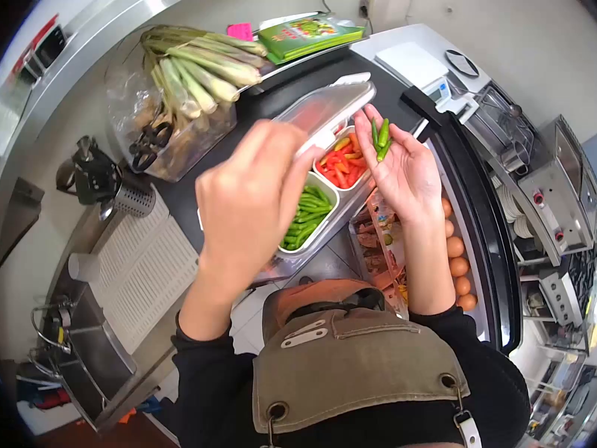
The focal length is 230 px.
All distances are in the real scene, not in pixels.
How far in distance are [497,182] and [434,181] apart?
1.130m

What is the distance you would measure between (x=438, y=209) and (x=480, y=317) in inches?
12.97

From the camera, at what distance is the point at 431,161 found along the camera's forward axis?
21.9 centimetres

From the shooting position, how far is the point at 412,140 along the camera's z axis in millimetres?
227

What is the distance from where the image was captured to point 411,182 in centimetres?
23.2

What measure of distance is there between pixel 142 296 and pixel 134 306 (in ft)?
0.180

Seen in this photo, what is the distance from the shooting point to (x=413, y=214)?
0.235 meters

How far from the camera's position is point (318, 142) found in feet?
0.568

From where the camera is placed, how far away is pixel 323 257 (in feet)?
4.773

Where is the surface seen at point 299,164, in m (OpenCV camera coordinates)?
(0.001, -0.044, 0.166)

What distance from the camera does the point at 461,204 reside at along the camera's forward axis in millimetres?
359

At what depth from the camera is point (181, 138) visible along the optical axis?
0.294 m

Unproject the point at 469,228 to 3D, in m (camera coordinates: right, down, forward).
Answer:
(0.328, 0.009, 0.349)

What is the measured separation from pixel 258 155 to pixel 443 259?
0.266 meters

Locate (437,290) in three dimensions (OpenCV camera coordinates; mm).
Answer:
(198, 96, 274)

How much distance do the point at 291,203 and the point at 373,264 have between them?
2.819 ft

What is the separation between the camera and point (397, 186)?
0.241 m
